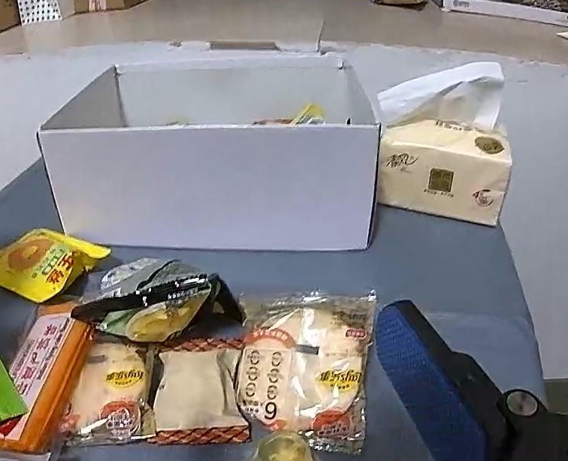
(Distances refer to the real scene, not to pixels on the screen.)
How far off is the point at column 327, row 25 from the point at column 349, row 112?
Roughly 0.185 m.
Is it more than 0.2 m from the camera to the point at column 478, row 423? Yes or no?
no
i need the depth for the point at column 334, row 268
About 0.398 m from the camera.
